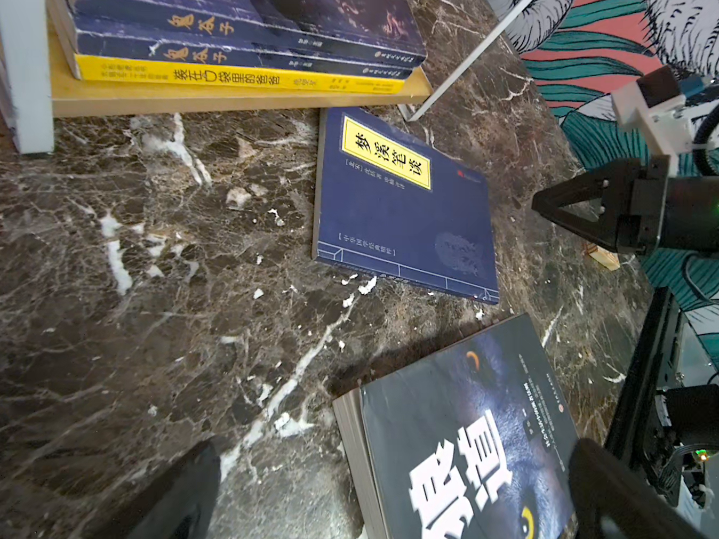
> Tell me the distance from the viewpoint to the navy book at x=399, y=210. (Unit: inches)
11.5 inches
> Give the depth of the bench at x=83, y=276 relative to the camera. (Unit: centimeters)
17.7 centimeters
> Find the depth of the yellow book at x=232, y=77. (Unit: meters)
0.202 meters
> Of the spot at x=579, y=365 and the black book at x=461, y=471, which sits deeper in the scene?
the spot at x=579, y=365
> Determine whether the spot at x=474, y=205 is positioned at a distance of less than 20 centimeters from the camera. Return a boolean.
false
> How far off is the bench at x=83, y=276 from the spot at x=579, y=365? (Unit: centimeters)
42.9 centimeters
